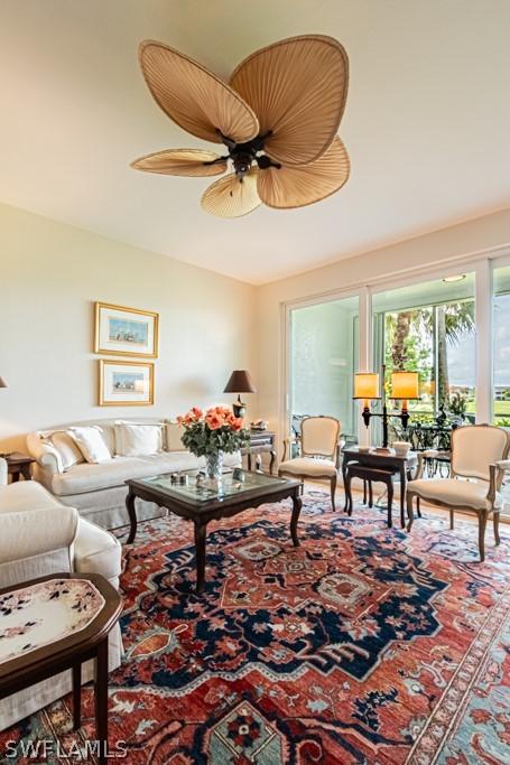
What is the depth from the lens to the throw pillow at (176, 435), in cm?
434.0
